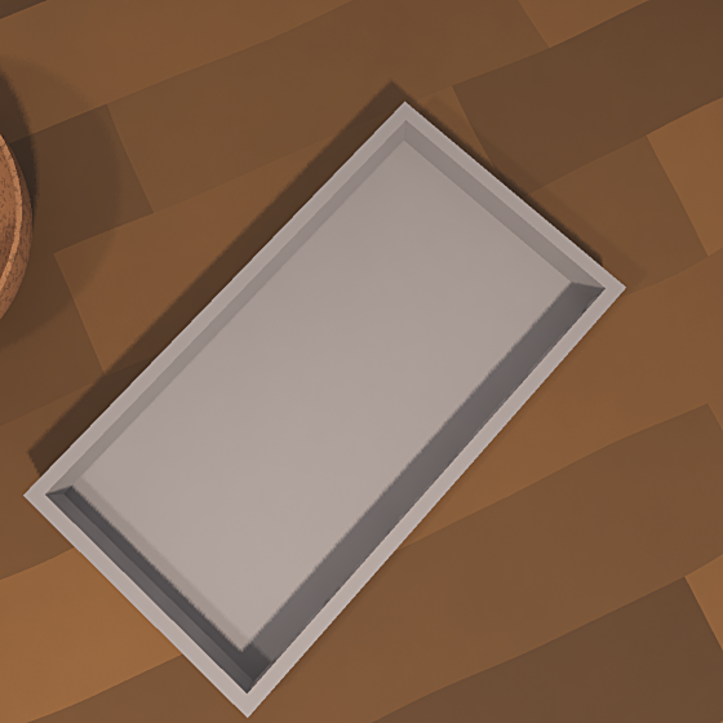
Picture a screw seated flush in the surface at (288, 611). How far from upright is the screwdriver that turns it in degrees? 0°
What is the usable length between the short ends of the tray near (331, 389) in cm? 21 cm
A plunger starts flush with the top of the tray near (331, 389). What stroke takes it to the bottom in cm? 2 cm
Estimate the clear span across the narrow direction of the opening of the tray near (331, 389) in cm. 11 cm
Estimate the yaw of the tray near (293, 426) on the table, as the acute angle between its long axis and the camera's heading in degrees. 43°
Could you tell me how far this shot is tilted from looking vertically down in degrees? 9°
